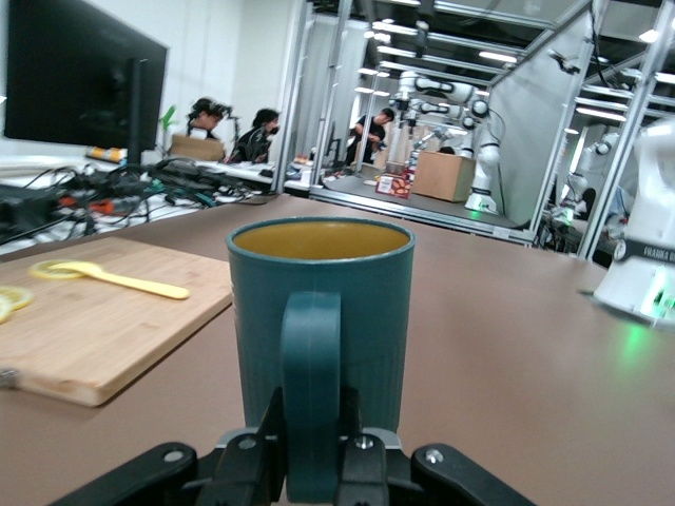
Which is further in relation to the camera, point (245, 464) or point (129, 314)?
point (129, 314)

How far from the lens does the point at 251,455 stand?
0.111 meters

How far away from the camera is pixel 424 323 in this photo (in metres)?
0.563

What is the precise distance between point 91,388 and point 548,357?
0.506m

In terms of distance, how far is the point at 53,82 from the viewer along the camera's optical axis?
2.751 feet

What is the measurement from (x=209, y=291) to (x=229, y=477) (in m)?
0.407

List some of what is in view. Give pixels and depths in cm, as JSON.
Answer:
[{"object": "cup", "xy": [348, 306], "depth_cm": 14.0}, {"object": "handle", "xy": [312, 401], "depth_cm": 12.4}]

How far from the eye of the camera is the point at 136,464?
0.348 feet

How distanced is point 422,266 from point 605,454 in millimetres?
562

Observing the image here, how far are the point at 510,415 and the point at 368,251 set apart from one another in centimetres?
27.2

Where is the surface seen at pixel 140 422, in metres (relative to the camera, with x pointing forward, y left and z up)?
(0.279, 0.138, -0.114)

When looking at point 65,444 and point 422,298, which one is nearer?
point 65,444

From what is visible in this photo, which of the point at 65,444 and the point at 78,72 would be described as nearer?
the point at 65,444

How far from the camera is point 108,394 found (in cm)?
29.1

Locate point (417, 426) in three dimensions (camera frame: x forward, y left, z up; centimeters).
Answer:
(33.3, -6.2, -13.9)

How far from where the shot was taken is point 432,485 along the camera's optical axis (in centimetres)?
10.2

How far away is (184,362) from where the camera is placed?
360 mm

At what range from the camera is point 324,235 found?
201 millimetres
